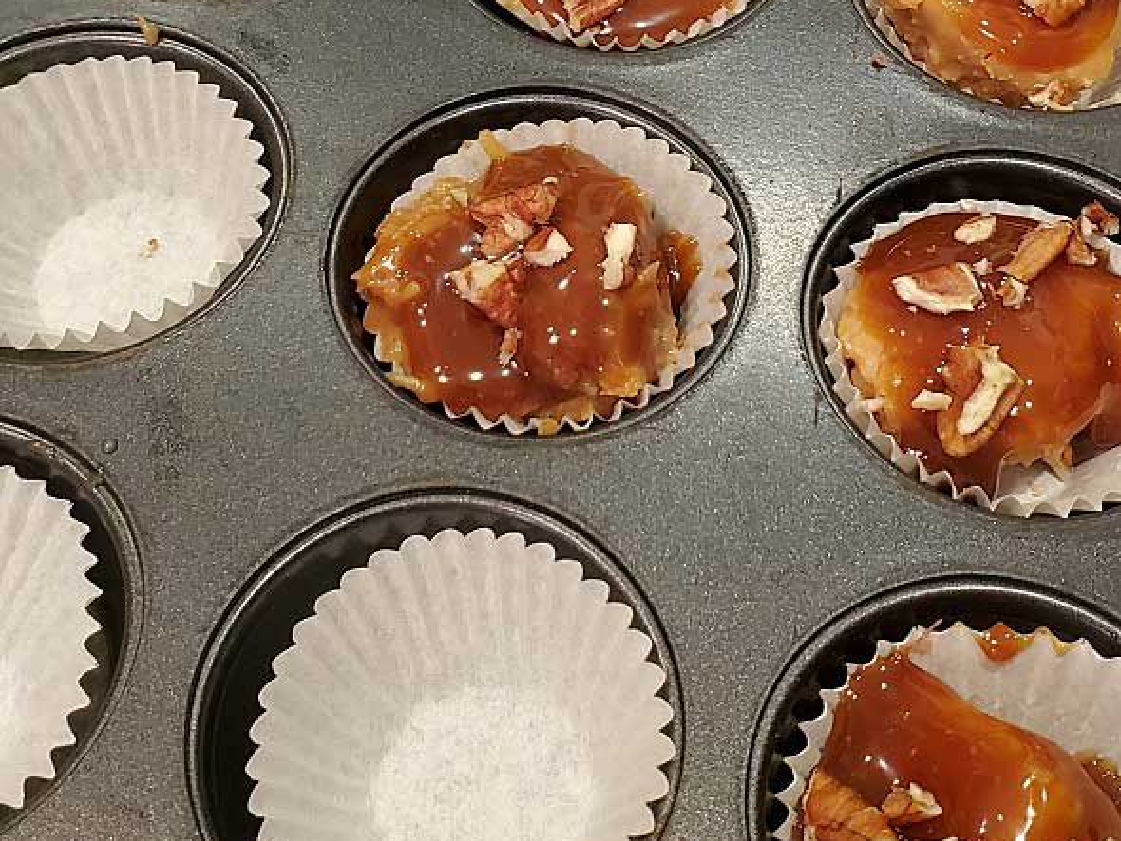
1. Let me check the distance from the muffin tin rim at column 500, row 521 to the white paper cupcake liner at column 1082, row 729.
0.061 m
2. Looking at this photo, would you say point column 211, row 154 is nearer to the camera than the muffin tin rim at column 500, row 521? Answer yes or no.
no
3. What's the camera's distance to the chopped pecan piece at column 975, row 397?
0.229 m
